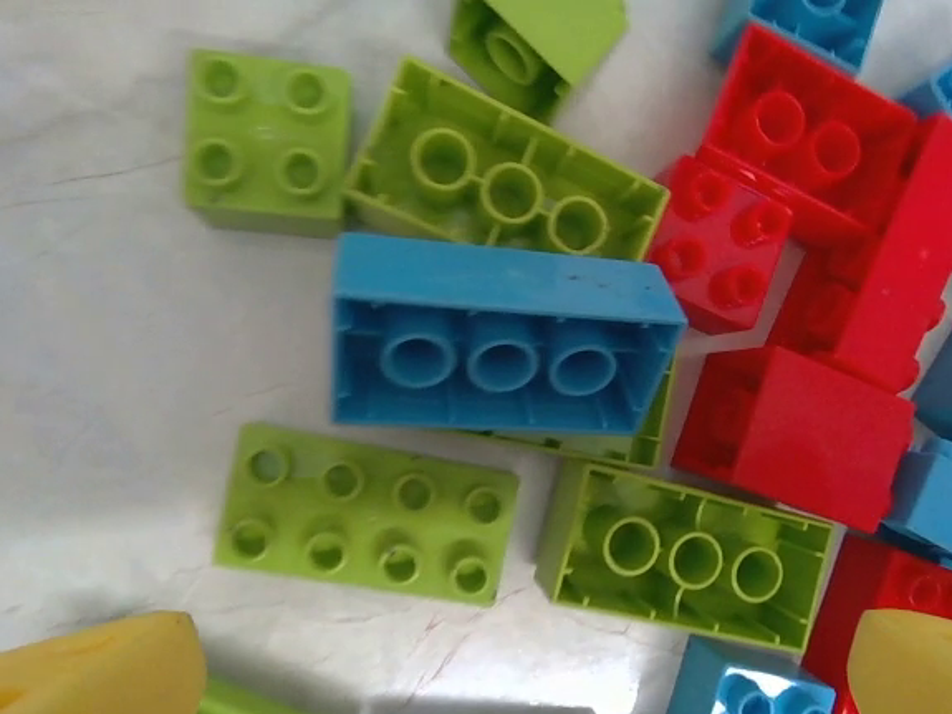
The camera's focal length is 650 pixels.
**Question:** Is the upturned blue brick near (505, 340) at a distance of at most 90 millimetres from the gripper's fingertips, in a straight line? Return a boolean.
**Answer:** true

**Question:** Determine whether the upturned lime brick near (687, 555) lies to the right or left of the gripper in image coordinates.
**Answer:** right

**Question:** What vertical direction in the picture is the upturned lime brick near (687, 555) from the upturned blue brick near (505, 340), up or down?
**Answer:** down

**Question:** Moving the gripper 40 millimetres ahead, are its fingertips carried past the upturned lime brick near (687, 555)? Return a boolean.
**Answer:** false

